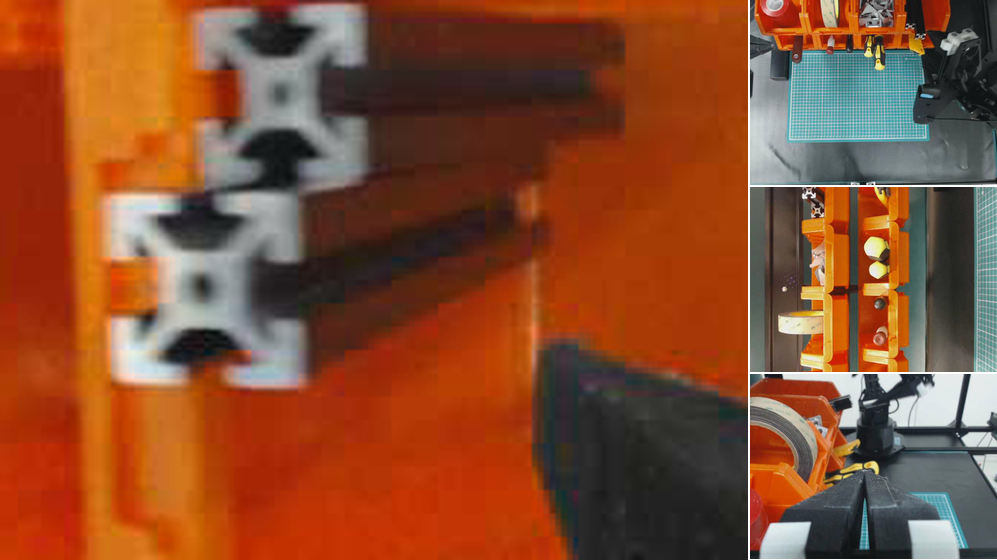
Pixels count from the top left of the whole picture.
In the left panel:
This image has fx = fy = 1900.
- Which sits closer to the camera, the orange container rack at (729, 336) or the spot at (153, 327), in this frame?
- the spot at (153, 327)
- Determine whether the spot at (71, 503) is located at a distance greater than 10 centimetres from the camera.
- yes
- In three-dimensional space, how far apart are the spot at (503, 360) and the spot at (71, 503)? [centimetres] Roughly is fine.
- 9 centimetres
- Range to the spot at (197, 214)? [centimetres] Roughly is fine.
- 20 centimetres
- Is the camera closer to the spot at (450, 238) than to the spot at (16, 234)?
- yes
